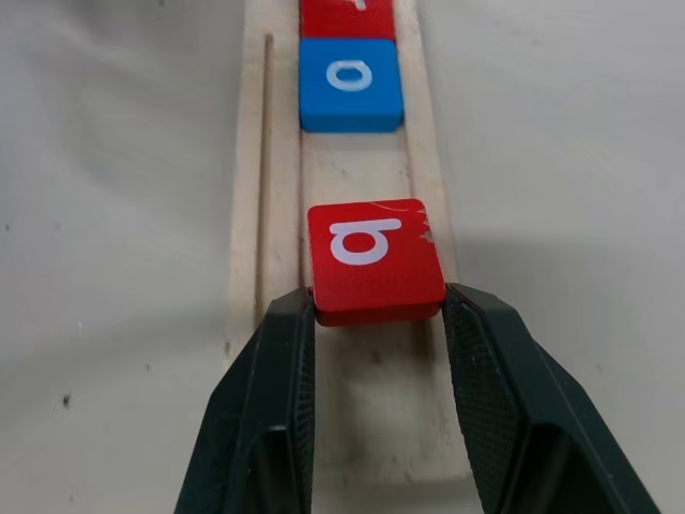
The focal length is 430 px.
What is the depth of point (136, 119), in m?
0.142
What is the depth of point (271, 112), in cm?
13.7
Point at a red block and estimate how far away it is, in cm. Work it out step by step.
Pixel: (377, 273)
Opposite edges: (311, 267), (437, 257)
Size in pixels = sqrt((437 - 311)**2 + (267 - 257)**2) = 126 px
True size ~ 2.9 cm
Depth = focal length * true size / size in pixels = 430 * 2.9 / 126 = 9.9 cm
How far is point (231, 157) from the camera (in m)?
0.136
